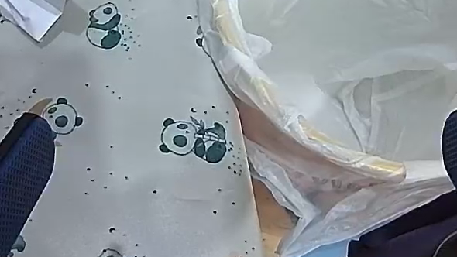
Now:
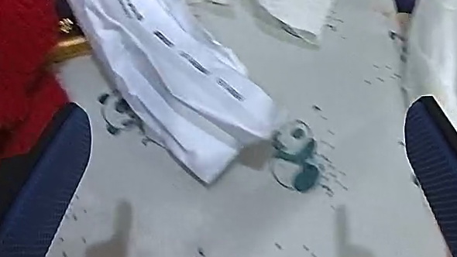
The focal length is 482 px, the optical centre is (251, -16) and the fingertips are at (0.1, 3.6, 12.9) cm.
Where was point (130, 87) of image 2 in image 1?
out of view
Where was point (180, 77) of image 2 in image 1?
out of view
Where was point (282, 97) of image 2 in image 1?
out of view
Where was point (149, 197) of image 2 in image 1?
[1, 56]
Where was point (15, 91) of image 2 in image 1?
out of view
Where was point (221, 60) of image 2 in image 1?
out of view
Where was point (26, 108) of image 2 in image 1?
out of view
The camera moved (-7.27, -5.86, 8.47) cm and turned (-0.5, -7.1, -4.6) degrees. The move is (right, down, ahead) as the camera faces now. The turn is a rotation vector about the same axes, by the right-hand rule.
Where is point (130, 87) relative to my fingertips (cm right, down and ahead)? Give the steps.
Same point in image 1: out of view, so can't triangulate
Estimated depth ~ 18.4 cm
Right of the camera ~ -4.8 cm
Down from the camera ~ 4.1 cm
From the fingertips = (right, down, depth) - fingertips = (-4.8, 4.1, 18.4) - (0.1, 3.6, 12.9) = (-4.9, 0.5, 5.5) cm
Between the fingers? no
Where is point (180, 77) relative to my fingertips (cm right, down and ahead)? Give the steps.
Same point in image 1: out of view, so can't triangulate
Estimated depth ~ 18.1 cm
Right of the camera = (x - centre x) * depth / focal length = (180 - 251) * 18.1 / 482 = -2.7 cm
Down from the camera = (y - centre y) * depth / focal length = (77 - (-16)) * 18.1 / 482 = 3.5 cm
From the fingertips = (right, down, depth) - fingertips = (-2.7, 3.5, 18.1) - (0.1, 3.6, 12.9) = (-2.8, -0.1, 5.2) cm
Between the fingers? no
